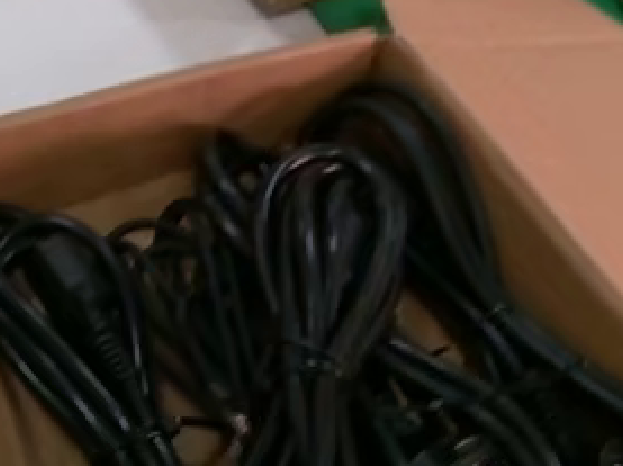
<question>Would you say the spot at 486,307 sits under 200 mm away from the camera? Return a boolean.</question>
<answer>false</answer>
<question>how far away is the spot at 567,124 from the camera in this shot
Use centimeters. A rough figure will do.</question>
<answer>About 37 cm from the camera.</answer>
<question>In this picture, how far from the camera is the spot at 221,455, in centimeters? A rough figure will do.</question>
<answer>Roughly 28 cm.</answer>
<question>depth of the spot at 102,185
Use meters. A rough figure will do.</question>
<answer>I'd estimate 0.34 m.</answer>
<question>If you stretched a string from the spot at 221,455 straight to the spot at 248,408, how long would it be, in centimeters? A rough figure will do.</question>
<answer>I get 3 cm.</answer>
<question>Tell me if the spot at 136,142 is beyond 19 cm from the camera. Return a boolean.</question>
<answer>true</answer>
